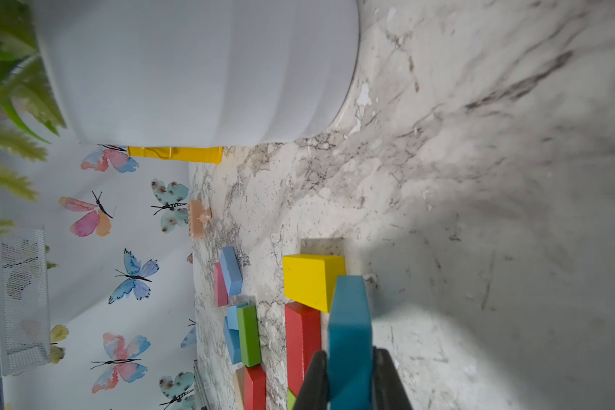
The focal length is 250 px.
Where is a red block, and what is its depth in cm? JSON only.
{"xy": [301, 315], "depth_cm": 17.6}
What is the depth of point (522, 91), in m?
0.08
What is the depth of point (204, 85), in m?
0.09
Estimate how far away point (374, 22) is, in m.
0.13
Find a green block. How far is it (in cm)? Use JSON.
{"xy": [246, 312], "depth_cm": 29.0}
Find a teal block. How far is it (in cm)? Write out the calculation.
Pixel: (350, 319)
Opposite edges: (329, 346), (372, 347)
Apparent size = √((372 − 329)² + (347 − 346)²) = 43 px
Real size ≈ 1.5 cm
Distance = focal length × real size ÷ apparent size = 250 × 1.5 ÷ 43 = 8.7 cm
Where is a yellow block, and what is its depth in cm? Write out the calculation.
Pixel: (310, 272)
Opposite edges: (311, 307), (314, 255)
Apparent size = √((314 − 311)² + (307 − 255)²) = 52 px
Real size ≈ 3.2 cm
Distance = focal length × real size ÷ apparent size = 250 × 3.2 ÷ 52 = 15.4 cm
